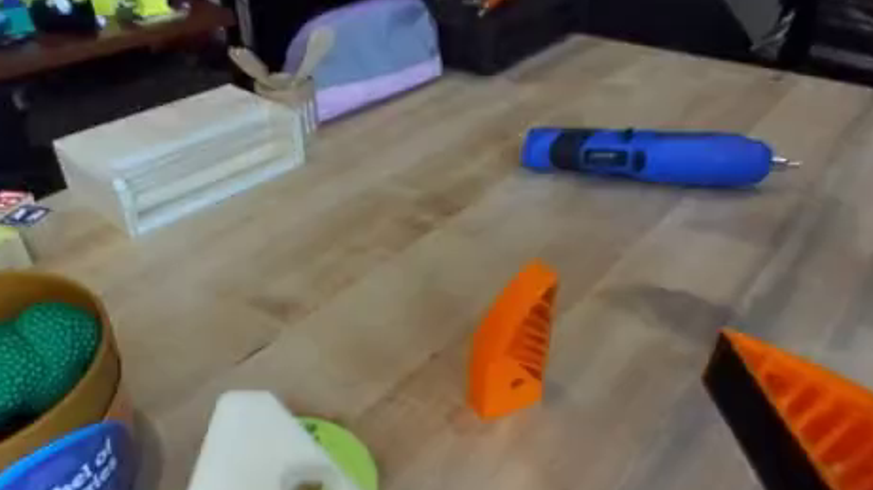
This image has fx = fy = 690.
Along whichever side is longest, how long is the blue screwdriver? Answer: Somewhere around 0.258m.
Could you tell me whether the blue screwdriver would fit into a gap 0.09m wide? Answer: Yes
